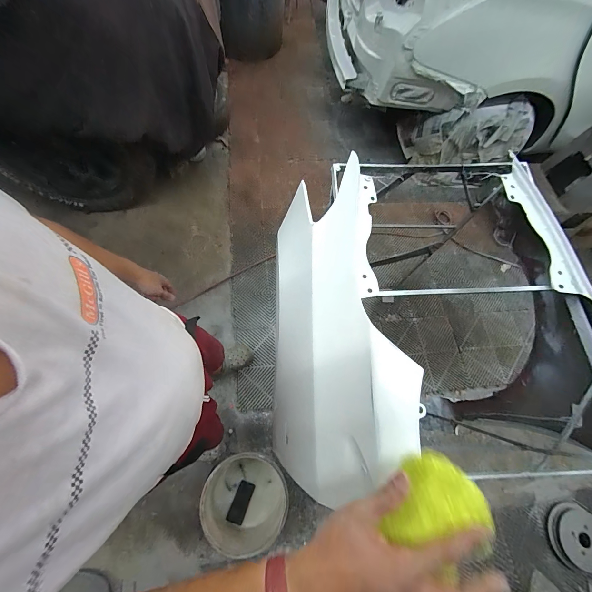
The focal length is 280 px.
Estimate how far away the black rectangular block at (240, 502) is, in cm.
116.6
